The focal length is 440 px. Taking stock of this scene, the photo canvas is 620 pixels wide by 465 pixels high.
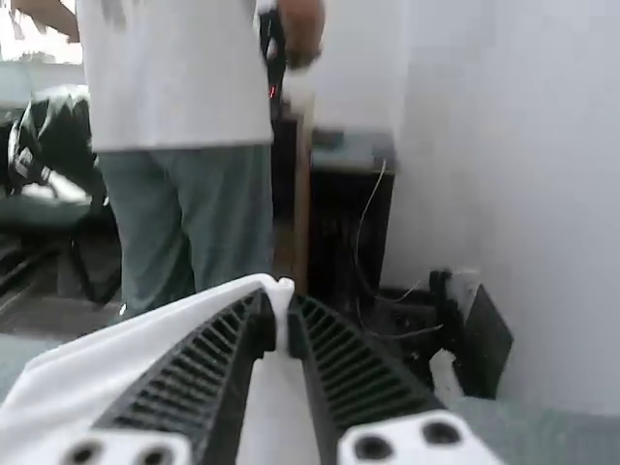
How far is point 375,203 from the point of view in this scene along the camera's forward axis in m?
1.532

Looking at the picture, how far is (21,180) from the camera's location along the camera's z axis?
1776 mm

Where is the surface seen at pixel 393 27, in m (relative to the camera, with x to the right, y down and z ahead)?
(0.303, -0.682, 1.512)

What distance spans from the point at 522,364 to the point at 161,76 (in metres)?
0.965

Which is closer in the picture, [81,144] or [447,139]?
[447,139]

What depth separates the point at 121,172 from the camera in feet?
2.785

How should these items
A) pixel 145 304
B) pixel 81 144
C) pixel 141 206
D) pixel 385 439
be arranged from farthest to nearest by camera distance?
pixel 81 144, pixel 145 304, pixel 141 206, pixel 385 439

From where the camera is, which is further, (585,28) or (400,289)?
(400,289)

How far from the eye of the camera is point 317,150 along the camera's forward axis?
4.878 ft

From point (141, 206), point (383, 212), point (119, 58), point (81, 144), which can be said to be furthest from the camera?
point (81, 144)

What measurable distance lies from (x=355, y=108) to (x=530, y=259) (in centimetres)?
88.4

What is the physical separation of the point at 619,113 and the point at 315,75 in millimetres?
1062

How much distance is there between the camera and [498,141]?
3.621ft

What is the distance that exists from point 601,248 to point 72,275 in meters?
1.778

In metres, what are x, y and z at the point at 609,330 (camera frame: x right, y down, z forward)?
(0.506, 0.172, 0.731)

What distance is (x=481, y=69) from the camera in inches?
45.99

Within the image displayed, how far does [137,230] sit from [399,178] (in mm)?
1056

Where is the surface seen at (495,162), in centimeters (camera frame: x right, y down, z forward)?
(48.4, -16.5, 112.3)

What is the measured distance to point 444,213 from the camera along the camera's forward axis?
141.0 cm

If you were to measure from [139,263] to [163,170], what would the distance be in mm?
222

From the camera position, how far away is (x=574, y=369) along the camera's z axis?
0.818 meters

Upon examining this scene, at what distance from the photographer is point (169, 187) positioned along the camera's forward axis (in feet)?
2.883

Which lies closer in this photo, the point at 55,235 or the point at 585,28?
the point at 585,28
